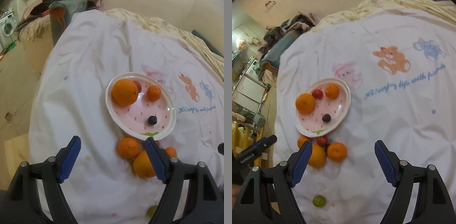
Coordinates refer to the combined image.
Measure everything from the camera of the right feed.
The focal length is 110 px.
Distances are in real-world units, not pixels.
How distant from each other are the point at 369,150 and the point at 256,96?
9.029ft

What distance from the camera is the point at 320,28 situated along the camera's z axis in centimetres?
60.9

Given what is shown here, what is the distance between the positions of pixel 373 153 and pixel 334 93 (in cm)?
19.4

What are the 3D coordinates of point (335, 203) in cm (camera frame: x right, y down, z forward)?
(-2.0, 20.4, 17.2)

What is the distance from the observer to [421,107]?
0.19 metres

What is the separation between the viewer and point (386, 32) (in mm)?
336

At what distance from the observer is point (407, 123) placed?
200 millimetres

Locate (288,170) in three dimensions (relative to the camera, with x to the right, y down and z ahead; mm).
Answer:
(-44, 46, 67)

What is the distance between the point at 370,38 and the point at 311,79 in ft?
1.00

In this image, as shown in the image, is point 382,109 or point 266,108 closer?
point 382,109

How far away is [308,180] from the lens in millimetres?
227

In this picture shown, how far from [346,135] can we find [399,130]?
122 mm

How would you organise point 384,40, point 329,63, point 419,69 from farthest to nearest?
point 329,63, point 384,40, point 419,69

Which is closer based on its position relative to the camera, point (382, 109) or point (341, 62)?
point (382, 109)

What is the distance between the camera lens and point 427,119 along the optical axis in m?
0.18

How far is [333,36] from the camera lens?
1.573ft

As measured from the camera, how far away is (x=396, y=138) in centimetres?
19.3
